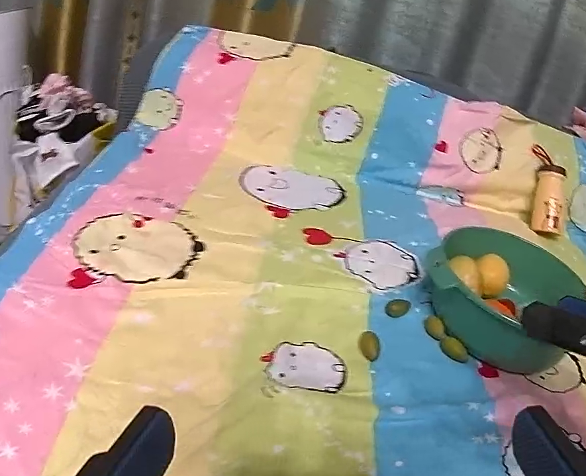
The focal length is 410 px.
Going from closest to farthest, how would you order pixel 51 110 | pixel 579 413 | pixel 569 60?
pixel 579 413
pixel 51 110
pixel 569 60

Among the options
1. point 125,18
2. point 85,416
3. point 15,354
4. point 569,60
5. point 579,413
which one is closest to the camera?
point 85,416

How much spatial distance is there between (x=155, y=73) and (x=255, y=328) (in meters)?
0.550

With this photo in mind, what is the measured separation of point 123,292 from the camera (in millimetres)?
380

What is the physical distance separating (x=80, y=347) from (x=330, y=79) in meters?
0.613

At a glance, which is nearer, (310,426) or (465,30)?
(310,426)

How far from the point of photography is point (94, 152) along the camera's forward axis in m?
0.717

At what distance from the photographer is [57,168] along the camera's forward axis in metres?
0.632

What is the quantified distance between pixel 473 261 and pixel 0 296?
0.525 m

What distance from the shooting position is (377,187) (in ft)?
2.316

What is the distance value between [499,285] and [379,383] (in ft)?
0.761

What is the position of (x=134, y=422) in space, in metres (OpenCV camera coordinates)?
(-0.044, 0.047, 0.094)

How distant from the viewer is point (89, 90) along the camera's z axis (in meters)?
0.979

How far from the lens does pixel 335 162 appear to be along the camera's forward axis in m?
0.739

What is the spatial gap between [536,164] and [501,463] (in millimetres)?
654

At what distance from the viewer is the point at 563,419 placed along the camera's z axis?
309 mm

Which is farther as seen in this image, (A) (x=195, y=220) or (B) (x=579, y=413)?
(A) (x=195, y=220)

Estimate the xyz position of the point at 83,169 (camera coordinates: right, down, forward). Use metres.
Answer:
(-0.325, -0.114, 0.564)

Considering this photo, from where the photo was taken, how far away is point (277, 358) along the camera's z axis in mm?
344

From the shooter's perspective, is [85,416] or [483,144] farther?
[483,144]

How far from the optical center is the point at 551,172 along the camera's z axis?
67.5 centimetres

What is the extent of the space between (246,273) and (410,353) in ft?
0.636

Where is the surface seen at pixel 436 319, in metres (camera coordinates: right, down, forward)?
(0.152, 0.085, 0.405)
